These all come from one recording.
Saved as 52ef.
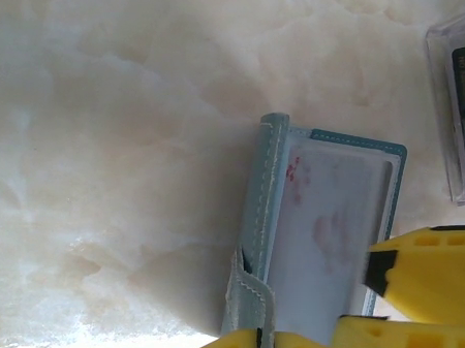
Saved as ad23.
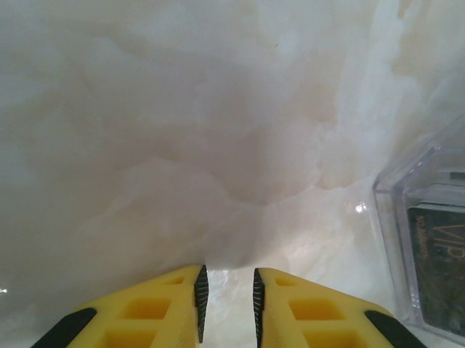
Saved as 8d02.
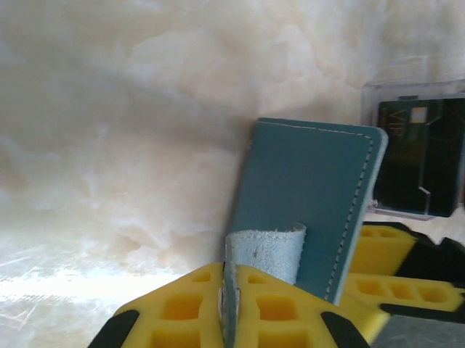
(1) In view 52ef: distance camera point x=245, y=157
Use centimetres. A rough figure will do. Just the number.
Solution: 18
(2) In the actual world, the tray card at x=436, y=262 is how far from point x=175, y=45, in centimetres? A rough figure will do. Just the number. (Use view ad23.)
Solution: 13
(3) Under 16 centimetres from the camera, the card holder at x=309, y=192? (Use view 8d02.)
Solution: yes
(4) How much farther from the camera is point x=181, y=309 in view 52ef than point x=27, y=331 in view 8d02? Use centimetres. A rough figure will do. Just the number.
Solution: 5
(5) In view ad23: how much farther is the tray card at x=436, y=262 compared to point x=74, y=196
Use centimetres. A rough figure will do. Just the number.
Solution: 5
